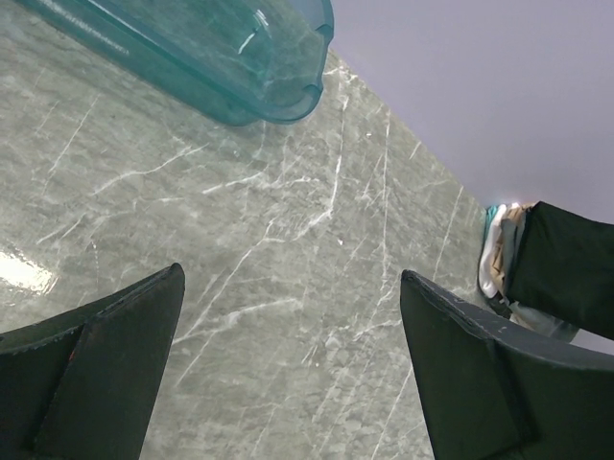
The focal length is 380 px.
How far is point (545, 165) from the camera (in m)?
0.66
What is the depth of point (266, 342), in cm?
39.3
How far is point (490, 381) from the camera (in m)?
0.08
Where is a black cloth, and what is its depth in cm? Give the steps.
Location: (563, 273)
Endpoints: (556, 316), (589, 220)
Span in pixels = √((589 - 556)² + (316 - 220)²) = 102 px
Real span ≈ 18.4 cm
Depth = focal length × real span / span in pixels = 380 × 18.4 / 102 = 68.5 cm
